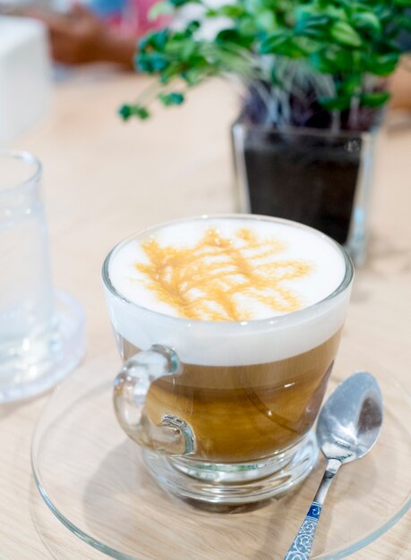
is the glass coffee cup located at (226, 349) thinner than 100 millimetres across
yes
Give an estimate of the overall length of the glass flower pot located at (307, 178). A rough figure will do. Use a full sentence.
The longest visible dimension of the glass flower pot located at (307, 178) is 75 millimetres.
Please work out how wide the glass cup handle located at (135, 402) is. A rough figure will do. Use a full sentence.
The span of the glass cup handle located at (135, 402) from edge to edge is 25 millimetres.
What does the spoon bowl located at (351, 419) measure across? A rough figure will do. Use a full sentence.
A grasp on the spoon bowl located at (351, 419) requires a jaw opening of about 24 millimetres.
